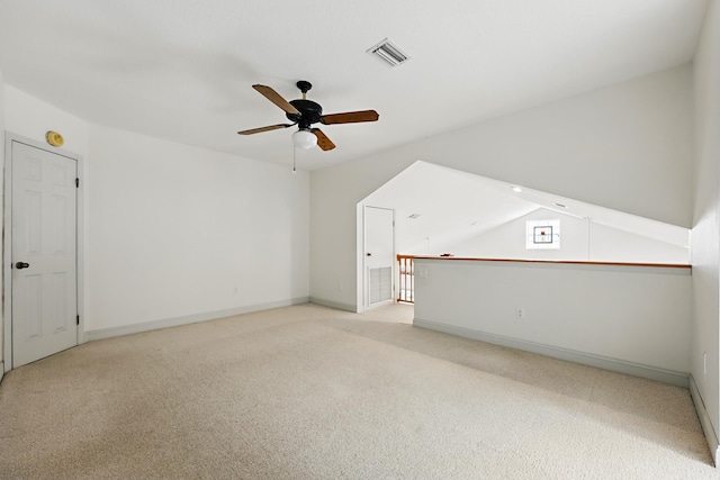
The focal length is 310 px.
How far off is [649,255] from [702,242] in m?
6.47

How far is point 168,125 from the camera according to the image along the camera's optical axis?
3.74 metres

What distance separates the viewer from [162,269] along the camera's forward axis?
4.31 metres

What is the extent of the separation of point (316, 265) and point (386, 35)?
173 inches

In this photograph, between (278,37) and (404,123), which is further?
(404,123)

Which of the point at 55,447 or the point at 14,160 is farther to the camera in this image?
the point at 14,160

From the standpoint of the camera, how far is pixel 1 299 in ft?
9.12

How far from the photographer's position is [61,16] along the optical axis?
1944mm

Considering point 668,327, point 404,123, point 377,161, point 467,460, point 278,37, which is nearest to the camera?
point 467,460

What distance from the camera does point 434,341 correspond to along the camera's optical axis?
374 centimetres

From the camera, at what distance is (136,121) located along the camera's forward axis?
3.65 metres

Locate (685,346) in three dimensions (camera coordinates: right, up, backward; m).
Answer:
(2.67, -0.88, -2.56)

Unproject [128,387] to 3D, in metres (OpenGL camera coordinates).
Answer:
(-1.90, -1.21, -2.56)

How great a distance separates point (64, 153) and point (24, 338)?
76.3 inches

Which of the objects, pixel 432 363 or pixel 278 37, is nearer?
pixel 278 37

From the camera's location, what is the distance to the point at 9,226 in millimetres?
2896

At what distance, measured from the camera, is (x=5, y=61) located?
2445 mm

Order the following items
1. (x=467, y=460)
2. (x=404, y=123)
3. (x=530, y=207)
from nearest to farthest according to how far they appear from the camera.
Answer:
(x=467, y=460), (x=404, y=123), (x=530, y=207)

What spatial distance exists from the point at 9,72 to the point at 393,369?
416 cm

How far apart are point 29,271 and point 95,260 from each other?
702 millimetres

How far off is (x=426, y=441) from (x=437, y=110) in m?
2.99

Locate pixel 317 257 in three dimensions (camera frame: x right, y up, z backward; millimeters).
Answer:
(-801, -342, -5930)

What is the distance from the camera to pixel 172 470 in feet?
5.32
